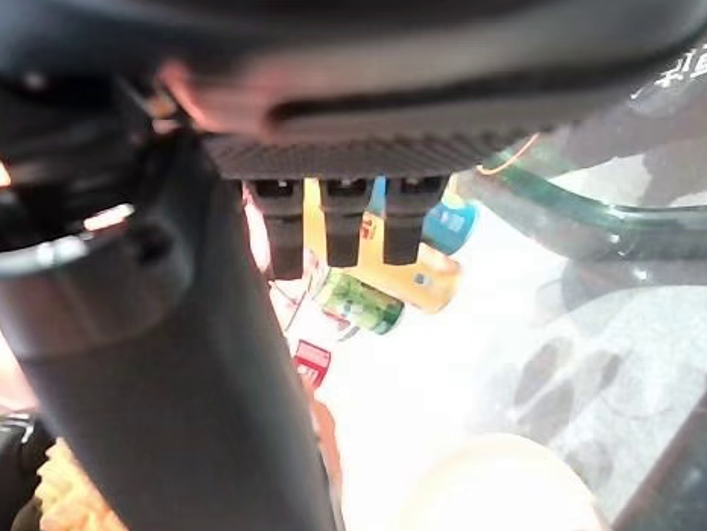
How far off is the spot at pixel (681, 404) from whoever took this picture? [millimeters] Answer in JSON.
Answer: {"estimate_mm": 239}
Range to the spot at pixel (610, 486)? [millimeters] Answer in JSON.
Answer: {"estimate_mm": 245}
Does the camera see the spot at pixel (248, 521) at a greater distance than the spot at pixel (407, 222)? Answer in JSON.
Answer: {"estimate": false}
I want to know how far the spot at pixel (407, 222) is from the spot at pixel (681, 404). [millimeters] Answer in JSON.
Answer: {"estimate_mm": 192}
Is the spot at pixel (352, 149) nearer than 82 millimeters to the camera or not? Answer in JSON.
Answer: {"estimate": true}
